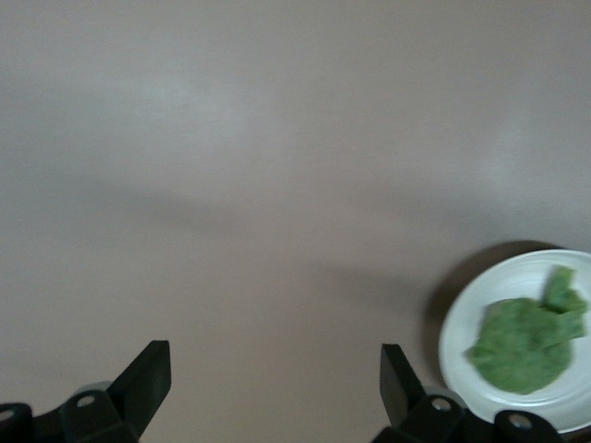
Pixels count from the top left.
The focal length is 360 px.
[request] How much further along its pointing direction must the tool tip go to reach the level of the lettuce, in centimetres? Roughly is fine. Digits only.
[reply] 19
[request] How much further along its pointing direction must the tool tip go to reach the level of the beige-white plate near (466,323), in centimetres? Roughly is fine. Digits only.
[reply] 19
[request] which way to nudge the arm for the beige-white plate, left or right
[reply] right
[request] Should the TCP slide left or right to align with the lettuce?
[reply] right
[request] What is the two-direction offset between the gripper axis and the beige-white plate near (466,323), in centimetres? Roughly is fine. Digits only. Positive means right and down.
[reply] (18, 5)
